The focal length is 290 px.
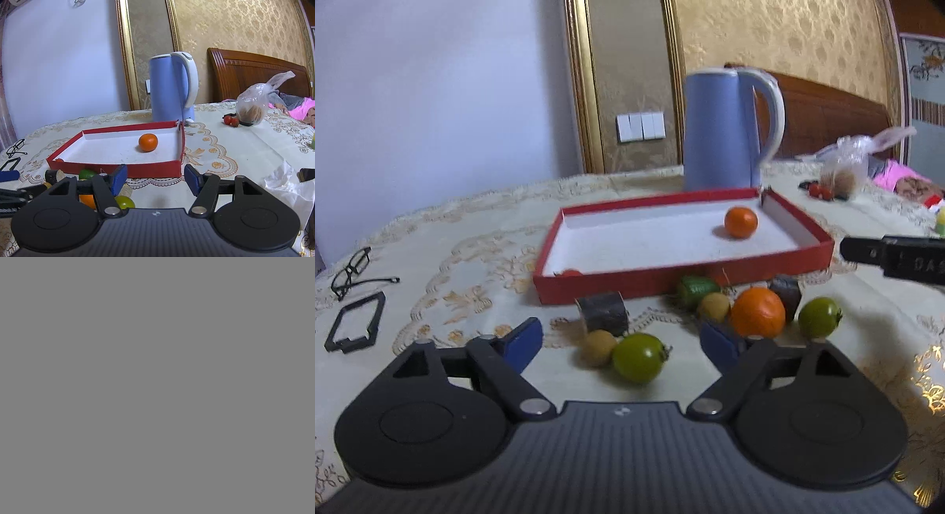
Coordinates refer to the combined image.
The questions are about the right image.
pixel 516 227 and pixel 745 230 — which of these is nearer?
pixel 745 230

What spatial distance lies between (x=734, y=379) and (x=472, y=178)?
1.052m

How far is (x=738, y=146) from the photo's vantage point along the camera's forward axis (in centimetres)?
44.8

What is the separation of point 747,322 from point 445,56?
1132 millimetres

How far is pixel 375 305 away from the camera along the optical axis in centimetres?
28.5

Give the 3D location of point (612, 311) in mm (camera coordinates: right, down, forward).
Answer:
(-7, 45, 215)

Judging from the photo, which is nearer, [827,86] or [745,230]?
[745,230]

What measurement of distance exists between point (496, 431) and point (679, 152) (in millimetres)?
1092

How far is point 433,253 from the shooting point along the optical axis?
0.411 meters

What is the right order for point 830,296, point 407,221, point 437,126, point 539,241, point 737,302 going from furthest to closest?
point 437,126 > point 407,221 > point 539,241 > point 830,296 > point 737,302

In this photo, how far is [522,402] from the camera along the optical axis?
6.2 centimetres

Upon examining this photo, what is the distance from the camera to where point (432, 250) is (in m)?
0.428

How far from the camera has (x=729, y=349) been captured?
0.336 feet

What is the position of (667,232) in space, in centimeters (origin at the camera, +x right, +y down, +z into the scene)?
(5.9, -2.3, 38.3)

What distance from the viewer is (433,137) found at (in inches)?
32.04

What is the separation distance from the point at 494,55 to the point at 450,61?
0.530 feet

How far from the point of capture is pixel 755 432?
49 millimetres
